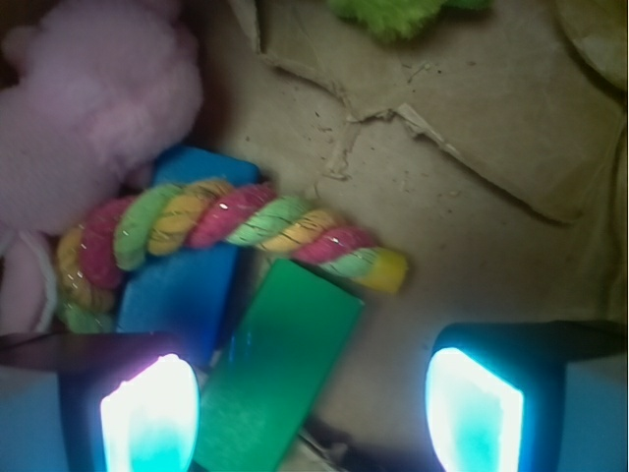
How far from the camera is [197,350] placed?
0.10 m

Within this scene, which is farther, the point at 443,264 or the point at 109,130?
the point at 443,264

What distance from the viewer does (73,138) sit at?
0.08 metres

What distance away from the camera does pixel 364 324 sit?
0.394 ft

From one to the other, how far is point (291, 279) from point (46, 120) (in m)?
0.08

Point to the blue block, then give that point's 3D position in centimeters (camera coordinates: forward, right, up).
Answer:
(187, 285), at (10.1, -3.5, -1.4)

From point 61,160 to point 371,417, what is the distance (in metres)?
0.13

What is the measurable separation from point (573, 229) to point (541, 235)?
0.01 metres

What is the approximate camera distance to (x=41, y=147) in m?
0.08

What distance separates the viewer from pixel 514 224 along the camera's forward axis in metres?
0.12

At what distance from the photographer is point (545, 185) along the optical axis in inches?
4.34

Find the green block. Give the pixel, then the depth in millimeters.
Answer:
[275, 374], 98 millimeters

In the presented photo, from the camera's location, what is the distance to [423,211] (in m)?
0.12

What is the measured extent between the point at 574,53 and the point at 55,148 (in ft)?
0.58

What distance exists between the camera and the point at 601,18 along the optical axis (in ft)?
0.30

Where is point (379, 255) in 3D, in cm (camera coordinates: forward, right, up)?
(10.2, 2.5, -0.4)

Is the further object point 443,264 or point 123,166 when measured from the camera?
point 443,264

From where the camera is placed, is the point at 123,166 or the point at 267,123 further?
the point at 267,123

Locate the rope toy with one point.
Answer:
[235,230]

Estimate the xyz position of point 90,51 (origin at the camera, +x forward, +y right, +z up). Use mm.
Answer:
(79, -54, 49)
